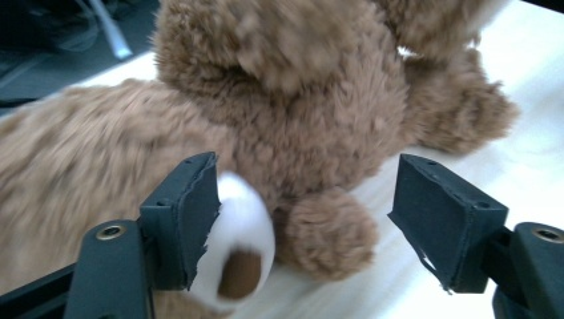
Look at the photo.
How far away from the viewer does pixel (x=15, y=43) sit? I need it in centimeters.
=> 142.6
From where the camera sits, does pixel (x=511, y=68) lie nearer than pixel (x=459, y=88)? (yes/no)
=> No
What's the distance from my viewpoint to pixel (x=367, y=180)? I need it in centimeters.
=> 21.3
Find the depth of pixel (x=375, y=274). I need it in centimeters.
=> 17.6
